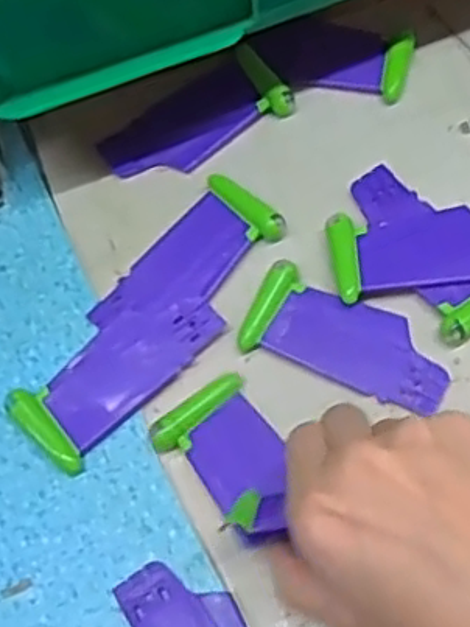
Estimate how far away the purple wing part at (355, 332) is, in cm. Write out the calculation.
Edges: (252, 301), (446, 393)
Real span: about 9.2 cm
Span in pixels = sqrt((446 - 252)^2 + (393 - 301)^2) = 215 px
Focal length: about 870 px
Distance from the camera = focal length * real span / span in pixels = 870 * 9.2 / 215 = 37.2 cm
